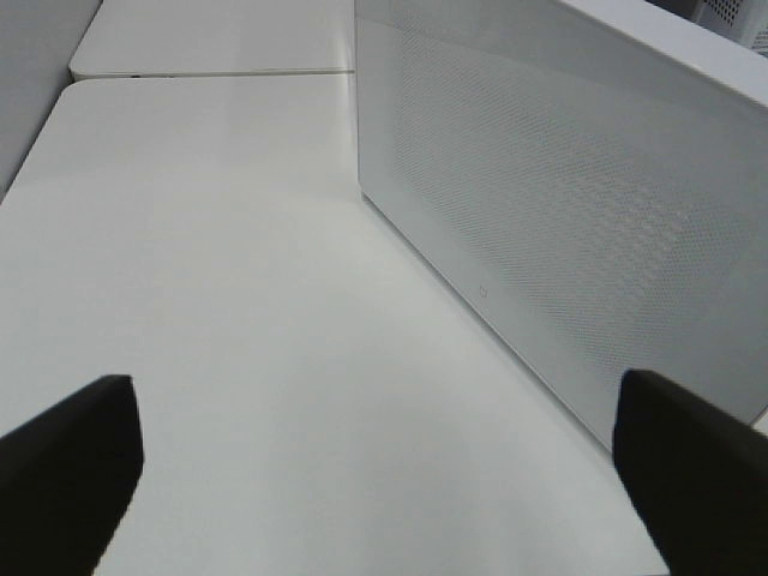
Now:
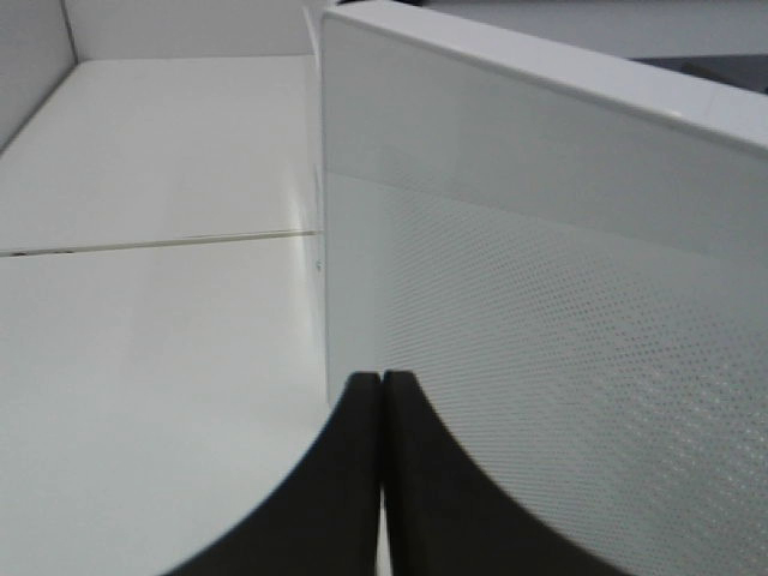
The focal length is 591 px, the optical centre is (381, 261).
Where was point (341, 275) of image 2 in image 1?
[367, 80]
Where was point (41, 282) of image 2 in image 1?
[154, 97]
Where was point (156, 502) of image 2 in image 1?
[247, 231]
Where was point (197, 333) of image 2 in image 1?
[268, 138]
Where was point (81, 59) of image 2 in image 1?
out of view
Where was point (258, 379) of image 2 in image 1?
[311, 169]
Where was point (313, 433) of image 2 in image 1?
[348, 202]
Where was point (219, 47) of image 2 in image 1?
out of view
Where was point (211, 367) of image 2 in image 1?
[279, 160]
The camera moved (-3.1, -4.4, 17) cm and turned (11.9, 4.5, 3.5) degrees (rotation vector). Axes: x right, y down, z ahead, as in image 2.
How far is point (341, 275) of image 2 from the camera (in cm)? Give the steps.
In image 1: (367, 80)
Lens distortion: small
Without the rotation = (367, 80) rotated by (-11.9, -4.5, -3.5) degrees = (315, 210)
Parallax in y = 210 - 275 = -65 px
Pixels from centre = 210 - 261 = -51 px
Depth = (focal length × move down - pixels from centre × move ahead) / parallax = (591 × (-4.4) - (-51) × 17) / (-65) = (-2600.4 - (-867)) / (-65) = -1733.4 / (-65) = 26.7 cm
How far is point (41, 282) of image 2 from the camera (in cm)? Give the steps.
In image 1: (154, 97)
Lens distortion: small
Without the rotation = (154, 97) rotated by (-11.9, -4.5, -3.5) degrees = (101, 236)
Parallax in x = 101 - 41 = 60 px
Pixels from centre = 101 - 381 = -280 px
Depth = (focal length × move right - pixels from centre × move ahead) / parallax = (591 × (-3.1) - (-280) × 17) / 60 = (-1832.1 - (-4760)) / 60 = 2927.9 / 60 = 48.8 cm
